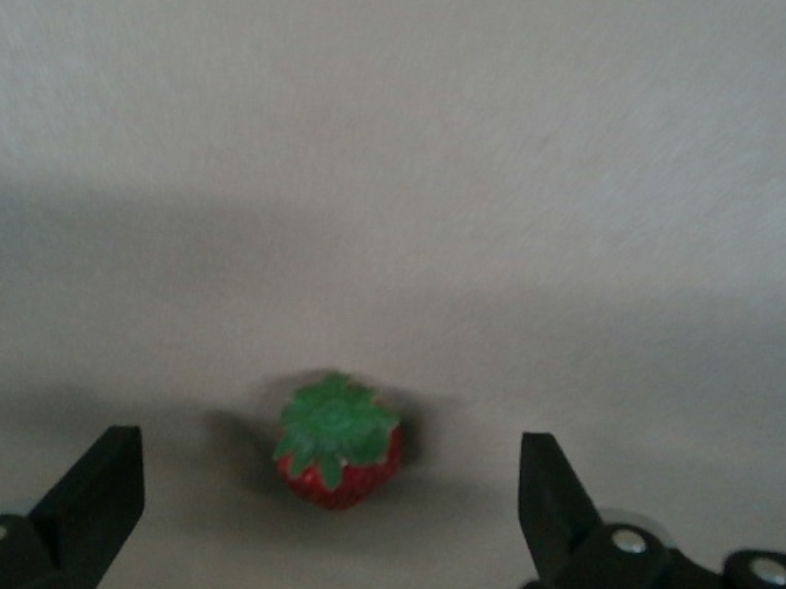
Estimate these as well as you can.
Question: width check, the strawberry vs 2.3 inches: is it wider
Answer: no

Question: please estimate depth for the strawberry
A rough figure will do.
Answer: 6 inches

